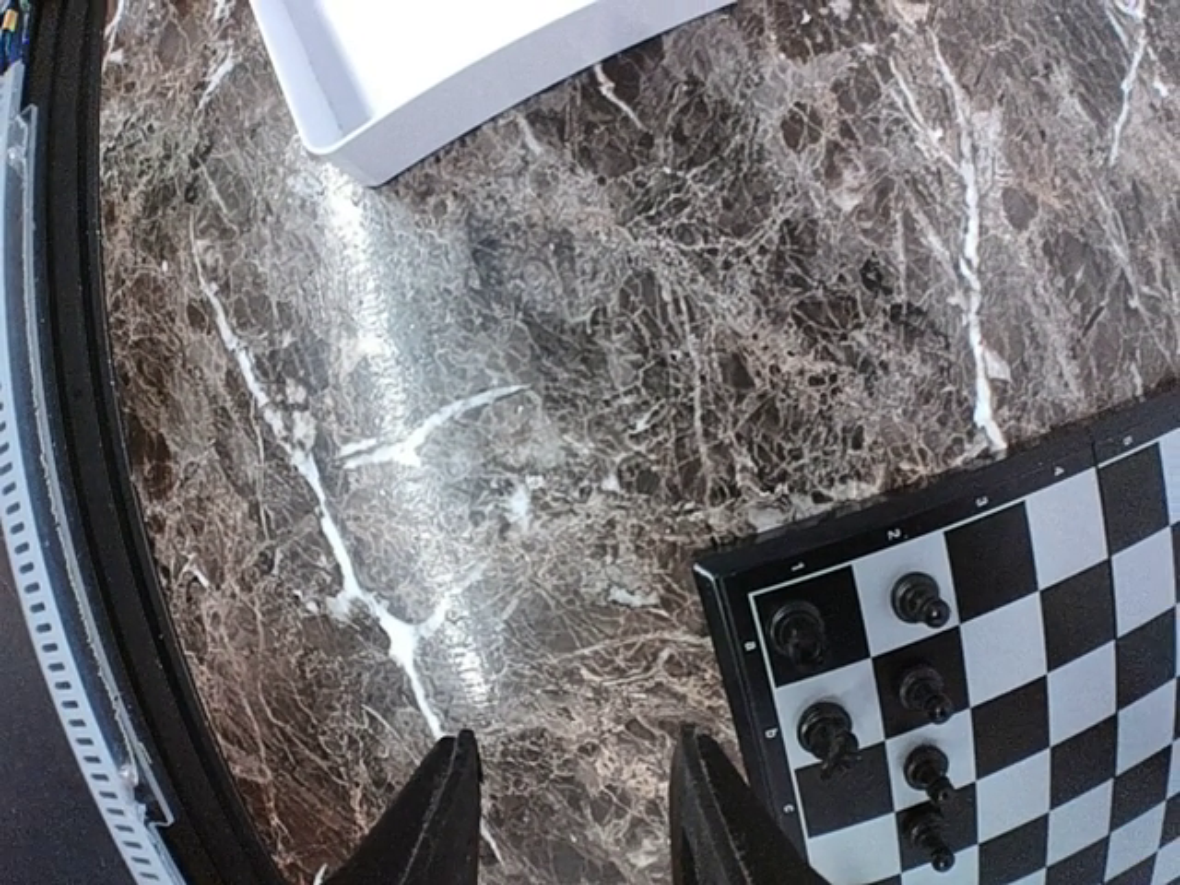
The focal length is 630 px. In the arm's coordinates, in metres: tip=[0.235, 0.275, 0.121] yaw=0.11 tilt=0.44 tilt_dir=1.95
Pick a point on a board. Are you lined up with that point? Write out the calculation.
Board: at (1046, 544)
Spot straight below the gripper: (618, 595)
Gap right in the picture ≈ 0.142 m
Gap up in the picture ≈ 0.016 m
Picture right, in the arm's axes = (cos(yaw), sin(yaw)) = (cos(0.11), sin(0.11)) = (0.994, 0.110)
Picture up, in the arm's axes = (-sin(yaw), cos(yaw)) = (-0.110, 0.994)
Move = gap right × picture right + gap up × picture up = 0.142 × (0.994, 0.110) + 0.016 × (-0.110, 0.994) = (0.139, 0.032) m
New position = tip + move = (0.235, 0.275) + (0.139, 0.032) = (0.374, 0.307) m
Length of the move = √(0.139² + 0.032²) = 0.143 m
Lined up (within 0.02 m)? 0.143 ≥ 0.02, so no
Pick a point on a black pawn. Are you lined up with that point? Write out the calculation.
Black pawn: at (919, 603)
Spot straight below the gripper: (618, 595)
Gap right in the picture ≈ 0.089 m
Gap up in the picture ≈ 0.003 m
Picture right, in the arm's axes = (cos(yaw), sin(yaw)) = (cos(0.11), sin(0.11)) = (0.994, 0.110)
Picture up, in the arm's axes = (-sin(yaw), cos(yaw)) = (-0.110, 0.994)
Move = gap right × picture right + gap up × picture up = 0.089 × (0.994, 0.110) + 0.003 × (-0.110, 0.994) = (0.088, 0.013) m
New position = tip + move = (0.235, 0.275) + (0.088, 0.013) = (0.323, 0.288) m
Length of the move = √(0.088² + 0.013²) = 0.089 m
Lined up (within 0.02 m)? 0.089 ≥ 0.02, so no
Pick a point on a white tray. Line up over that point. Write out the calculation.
White tray: at (382, 78)
Spot straight below the gripper: (618, 595)
Gap right in the picture ≈ -0.085 m
Gap up in the picture ≈ 0.187 m
Picture right, in the arm's axes = (cos(yaw), sin(yaw)) = (cos(0.11), sin(0.11)) = (0.994, 0.110)
Picture up, in the arm's axes = (-sin(yaw), cos(yaw)) = (-0.110, 0.994)
Move = gap right × picture right + gap up × picture up = -0.085 × (0.994, 0.110) + 0.187 × (-0.110, 0.994) = (-0.105, 0.177) m
New position = tip + move = (0.235, 0.275) + (-0.105, 0.177) = (0.130, 0.452) m
Length of the move = √((-0.105)² + 0.177²) = 0.206 m
Lined up already (within 0.02 m)? 0.206 ≥ 0.02, so no
